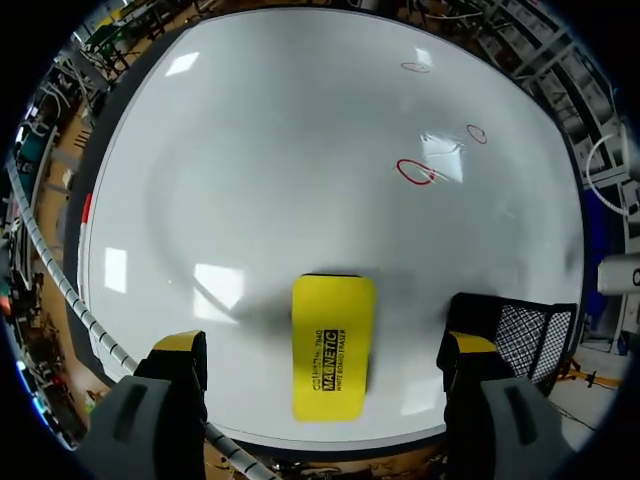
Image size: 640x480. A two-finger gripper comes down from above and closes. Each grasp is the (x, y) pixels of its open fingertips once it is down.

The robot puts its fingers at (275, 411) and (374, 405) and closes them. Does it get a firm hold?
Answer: No

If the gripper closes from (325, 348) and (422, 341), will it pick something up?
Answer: No

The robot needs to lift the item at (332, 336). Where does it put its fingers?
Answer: [[279, 347], [376, 347]]

